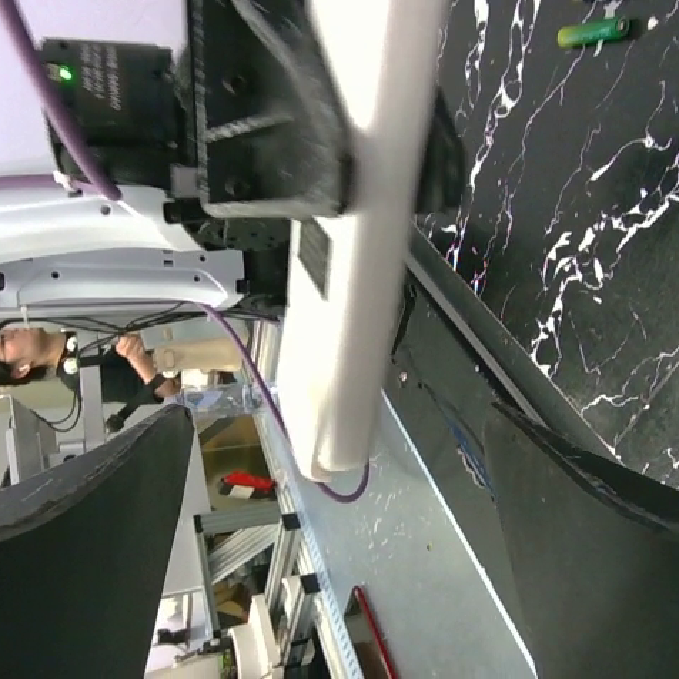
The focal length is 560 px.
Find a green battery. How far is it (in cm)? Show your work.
Position in the image: (612, 29)
Edges: (559, 38), (629, 26)
Apparent size = sqrt((629 - 559)^2 + (38 - 26)^2) = 71 px
Actual size ≈ 4.0 cm
Distance from the camera = focal length * actual size / apparent size = 560 * 4.0 / 71 = 31.5 cm
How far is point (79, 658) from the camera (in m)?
0.08
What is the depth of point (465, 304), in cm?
44.2
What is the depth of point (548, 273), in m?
0.35
